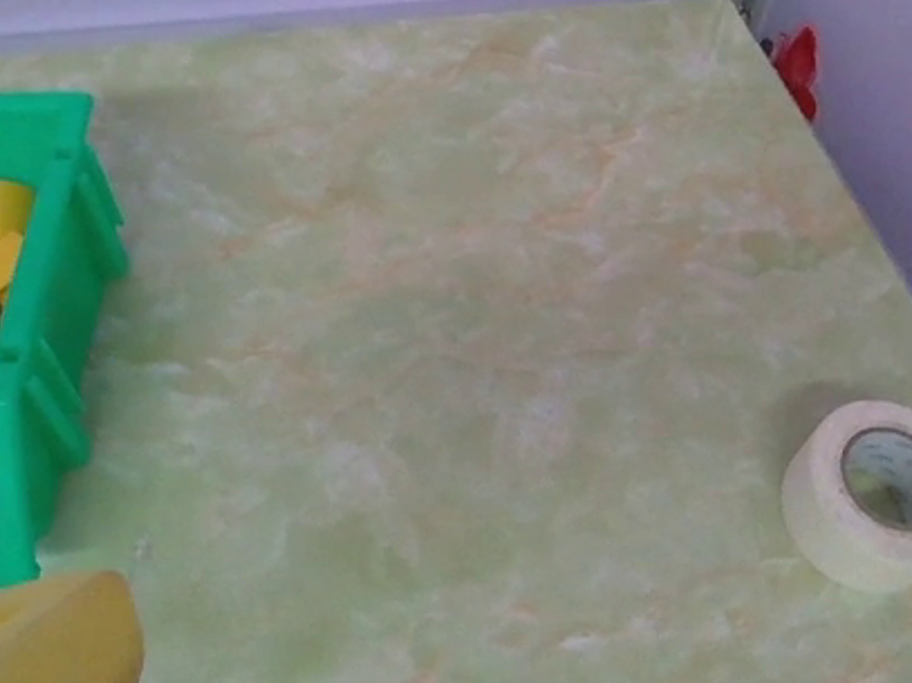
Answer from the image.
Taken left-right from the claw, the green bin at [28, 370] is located 17.2 centimeters left.
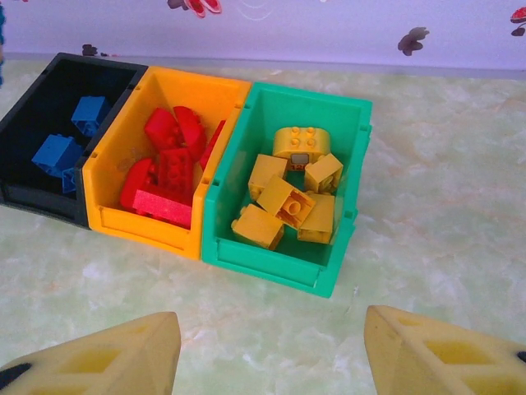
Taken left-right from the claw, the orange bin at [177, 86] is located 9.9 centimeters left.
